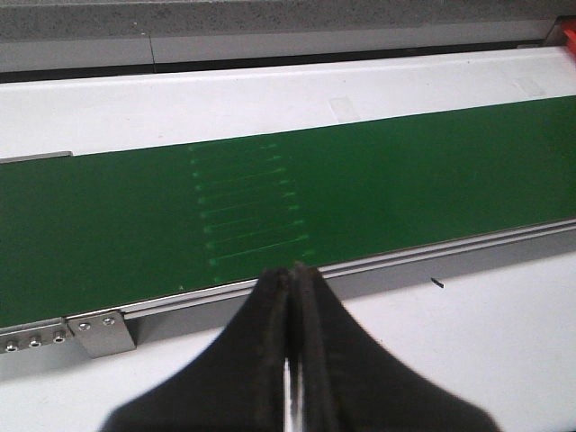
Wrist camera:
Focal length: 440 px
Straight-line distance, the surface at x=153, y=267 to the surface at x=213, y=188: 9cm.
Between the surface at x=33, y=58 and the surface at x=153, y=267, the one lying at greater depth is the surface at x=33, y=58.
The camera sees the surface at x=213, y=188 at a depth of 37cm.
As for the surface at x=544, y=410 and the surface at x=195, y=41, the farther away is the surface at x=195, y=41.
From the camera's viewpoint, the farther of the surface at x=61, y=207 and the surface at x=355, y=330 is the surface at x=61, y=207.
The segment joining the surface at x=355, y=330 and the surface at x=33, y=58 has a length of 57cm.
